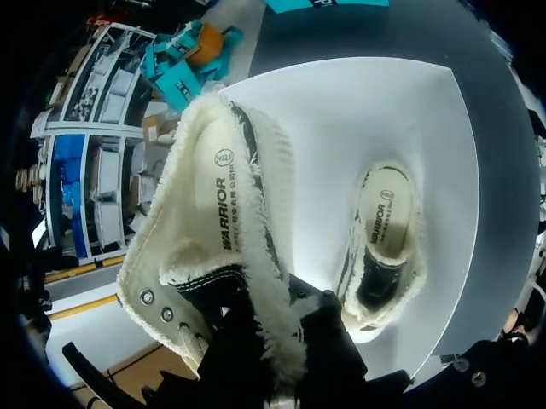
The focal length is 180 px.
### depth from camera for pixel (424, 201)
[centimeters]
19.4 cm.

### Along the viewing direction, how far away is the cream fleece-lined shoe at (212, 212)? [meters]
0.106 m.

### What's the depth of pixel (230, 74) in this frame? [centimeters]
117.5 cm.

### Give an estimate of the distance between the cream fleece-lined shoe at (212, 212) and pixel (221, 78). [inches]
66.6 in.

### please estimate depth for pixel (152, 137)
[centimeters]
112.4 cm.

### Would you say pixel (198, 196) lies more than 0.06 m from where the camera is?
Yes.

